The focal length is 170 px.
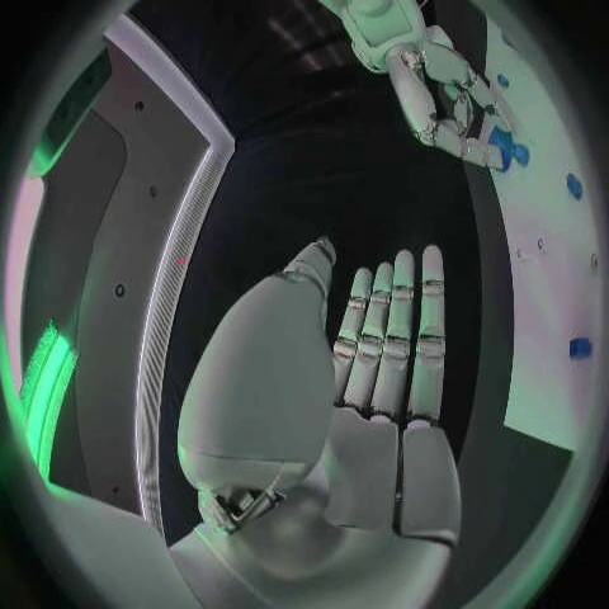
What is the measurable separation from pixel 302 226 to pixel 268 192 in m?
0.334

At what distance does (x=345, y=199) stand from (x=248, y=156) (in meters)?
0.949

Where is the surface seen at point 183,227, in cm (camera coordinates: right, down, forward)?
(-92.3, -45.4, 103.2)

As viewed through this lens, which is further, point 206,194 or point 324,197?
point 206,194

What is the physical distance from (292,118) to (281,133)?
0.400 feet

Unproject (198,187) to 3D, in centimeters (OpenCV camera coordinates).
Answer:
(-87.8, -75.4, 109.7)

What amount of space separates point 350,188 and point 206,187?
1.171 metres

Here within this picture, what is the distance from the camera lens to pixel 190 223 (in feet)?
3.497

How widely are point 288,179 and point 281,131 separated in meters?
0.544

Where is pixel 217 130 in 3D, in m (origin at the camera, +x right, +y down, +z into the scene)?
(-0.815, -1.262, 1.121)

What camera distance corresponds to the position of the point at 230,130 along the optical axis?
1175 mm

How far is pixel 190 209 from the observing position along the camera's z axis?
1067mm

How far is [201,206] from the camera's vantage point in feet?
3.641

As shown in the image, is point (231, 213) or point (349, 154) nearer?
point (349, 154)

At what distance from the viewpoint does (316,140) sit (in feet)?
2.670

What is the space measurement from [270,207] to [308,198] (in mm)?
211

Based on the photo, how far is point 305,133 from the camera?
0.876 metres

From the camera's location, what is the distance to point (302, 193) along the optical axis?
746mm

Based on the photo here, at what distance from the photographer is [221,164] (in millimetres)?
1198

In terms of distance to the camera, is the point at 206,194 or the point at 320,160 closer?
the point at 320,160

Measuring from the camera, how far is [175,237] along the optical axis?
0.999 m
